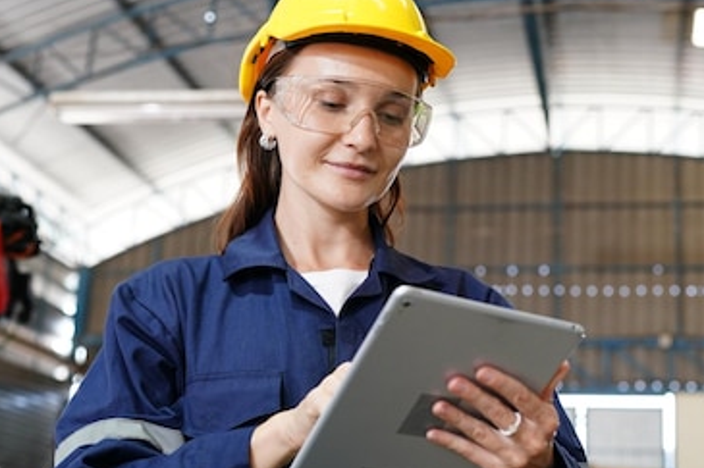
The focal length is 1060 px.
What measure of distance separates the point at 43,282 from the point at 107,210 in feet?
6.87

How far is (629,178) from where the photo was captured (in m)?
22.8

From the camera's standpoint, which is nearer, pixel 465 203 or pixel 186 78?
pixel 186 78

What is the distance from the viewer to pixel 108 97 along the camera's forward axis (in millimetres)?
13518

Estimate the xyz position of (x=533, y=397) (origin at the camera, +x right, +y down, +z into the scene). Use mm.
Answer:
(274, 247, 1579)

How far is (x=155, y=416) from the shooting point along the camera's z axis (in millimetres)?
1816

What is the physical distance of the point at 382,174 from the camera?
2022 millimetres

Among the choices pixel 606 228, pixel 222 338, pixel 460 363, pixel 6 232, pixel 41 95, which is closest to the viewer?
pixel 460 363

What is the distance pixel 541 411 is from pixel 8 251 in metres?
2.91

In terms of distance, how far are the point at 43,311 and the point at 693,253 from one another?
13984mm

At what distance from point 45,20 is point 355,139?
1651 cm

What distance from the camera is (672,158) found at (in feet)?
74.5

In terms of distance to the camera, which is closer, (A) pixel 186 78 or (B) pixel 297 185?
(B) pixel 297 185

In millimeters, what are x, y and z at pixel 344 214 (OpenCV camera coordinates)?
(-15, -37, 2090)

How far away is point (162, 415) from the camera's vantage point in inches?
72.2

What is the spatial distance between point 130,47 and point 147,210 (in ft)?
22.3

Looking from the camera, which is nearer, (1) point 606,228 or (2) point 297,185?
(2) point 297,185

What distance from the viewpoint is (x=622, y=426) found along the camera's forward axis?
20887 millimetres

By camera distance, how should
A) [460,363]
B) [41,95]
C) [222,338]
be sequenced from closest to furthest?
[460,363] → [222,338] → [41,95]

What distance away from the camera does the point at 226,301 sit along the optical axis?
1.96 metres

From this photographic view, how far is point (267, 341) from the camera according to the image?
1.89m

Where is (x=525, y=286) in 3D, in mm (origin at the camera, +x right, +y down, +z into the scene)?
(3746, 1122, 22686)

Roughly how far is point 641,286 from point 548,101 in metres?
4.37
